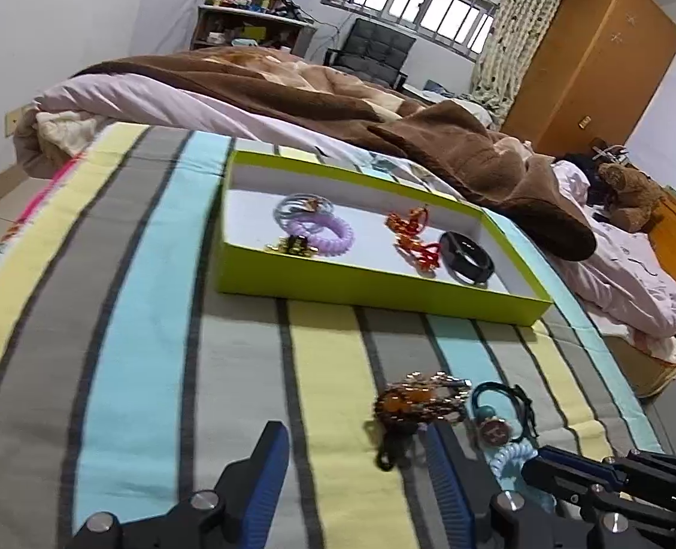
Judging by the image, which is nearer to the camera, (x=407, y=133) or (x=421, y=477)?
(x=421, y=477)

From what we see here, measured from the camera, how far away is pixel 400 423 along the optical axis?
0.166 meters

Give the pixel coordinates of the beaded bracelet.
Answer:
[420, 399]

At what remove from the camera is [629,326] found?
0.730m

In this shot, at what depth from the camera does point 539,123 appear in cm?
185.6

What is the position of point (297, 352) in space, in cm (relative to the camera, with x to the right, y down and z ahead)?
(-2.2, 4.3, 19.7)

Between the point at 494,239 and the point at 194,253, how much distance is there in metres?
0.304

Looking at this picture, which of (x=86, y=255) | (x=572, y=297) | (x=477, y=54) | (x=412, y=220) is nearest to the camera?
(x=86, y=255)

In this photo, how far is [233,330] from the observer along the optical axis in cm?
19.4

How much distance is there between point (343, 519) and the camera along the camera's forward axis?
13.1cm

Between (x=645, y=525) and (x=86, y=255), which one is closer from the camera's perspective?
(x=645, y=525)

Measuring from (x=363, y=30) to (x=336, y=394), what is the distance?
8.820 ft

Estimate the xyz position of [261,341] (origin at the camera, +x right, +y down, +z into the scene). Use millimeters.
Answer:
(-42, 36, 196)

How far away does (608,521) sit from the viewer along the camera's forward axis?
5.2cm

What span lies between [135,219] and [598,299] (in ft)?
2.963

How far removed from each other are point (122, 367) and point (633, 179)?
5.836 feet

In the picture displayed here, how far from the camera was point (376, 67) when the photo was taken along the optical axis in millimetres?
2265

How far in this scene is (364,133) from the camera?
0.719m
